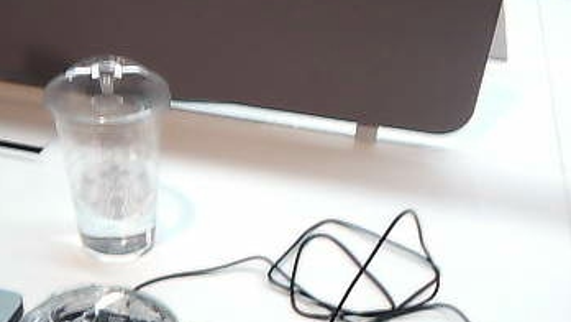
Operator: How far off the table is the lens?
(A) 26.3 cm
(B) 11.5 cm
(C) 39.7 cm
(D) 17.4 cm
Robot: C
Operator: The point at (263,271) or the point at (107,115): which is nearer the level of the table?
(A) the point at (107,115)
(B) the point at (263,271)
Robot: B
